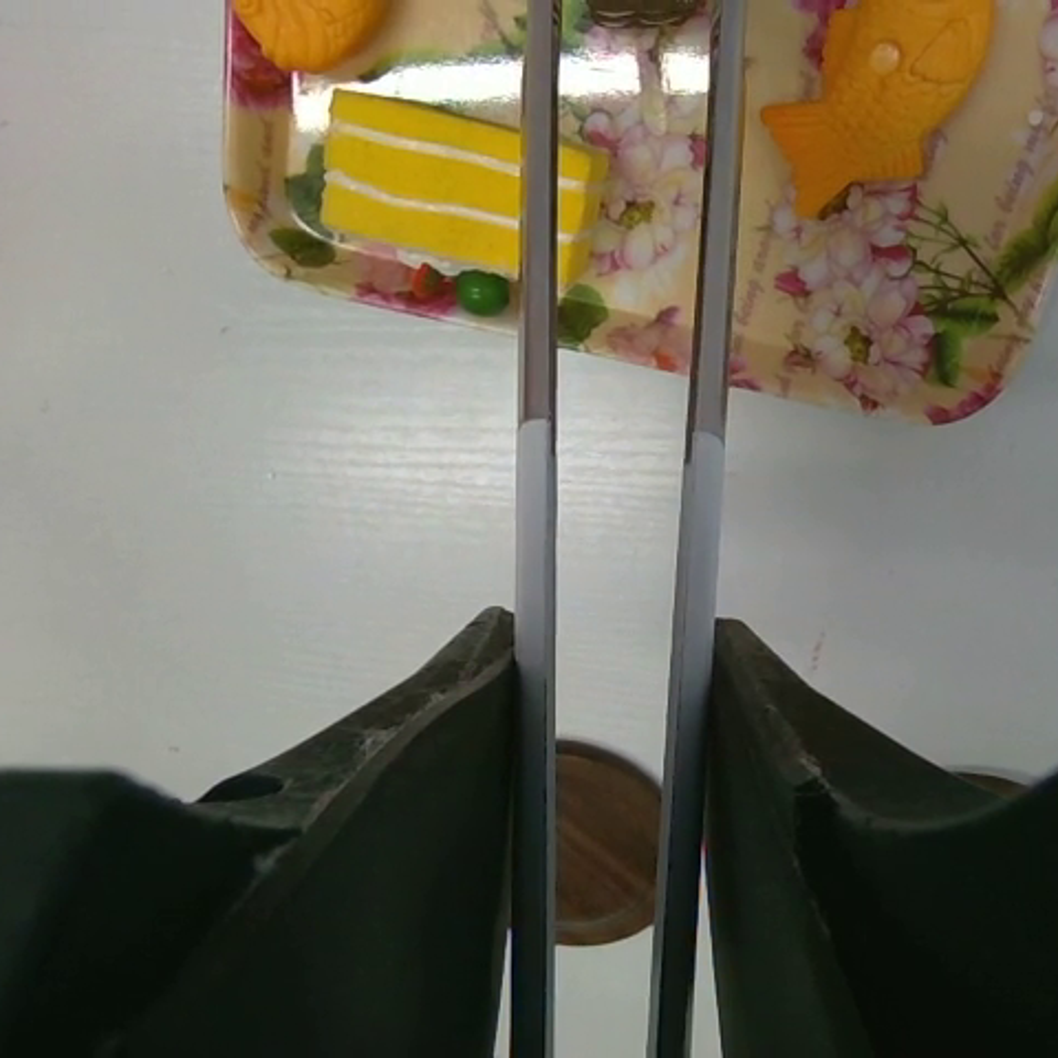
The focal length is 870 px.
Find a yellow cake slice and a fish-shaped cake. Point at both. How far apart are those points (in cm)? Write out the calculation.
Yellow cake slice: at (457, 181), depth ≈ 20.5 cm
Fish-shaped cake: at (876, 100), depth ≈ 19.8 cm
Gap across the image ≈ 9.9 cm
Depth gap = 20.5 - 19.8 = 0.7 cm
Straight-line distance = √(gap across the image² + depth gap²) = √(9.9² + 0.7²) = 9.9 cm
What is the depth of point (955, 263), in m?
0.224
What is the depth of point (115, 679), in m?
0.312
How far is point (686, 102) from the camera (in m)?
0.216
